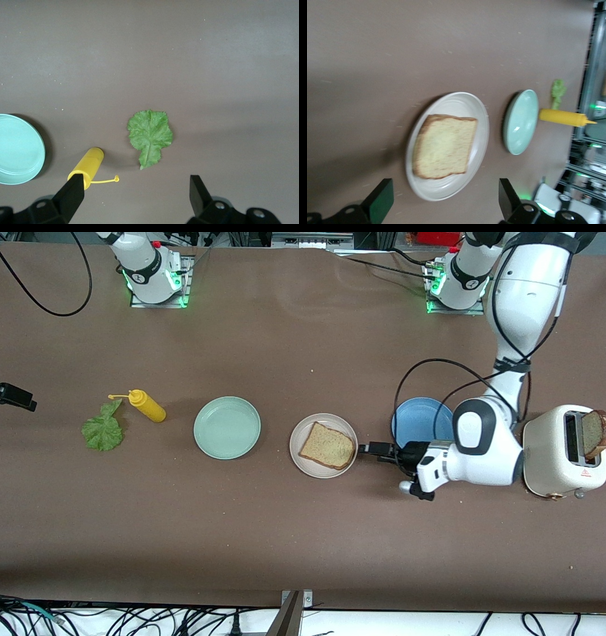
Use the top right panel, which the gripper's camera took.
Along the camera's viewing axis, the plate @ <479, 154> is 398 mm out.
The arm's lateral step to align the jaws with the slice @ <445, 147> is 11 mm to the left.
From where the picture was taken, the slice @ <445, 147> is about 308 mm away.
I need to move sideways to line up with the plate @ <479, 154>, and the move is 58 mm to the right.
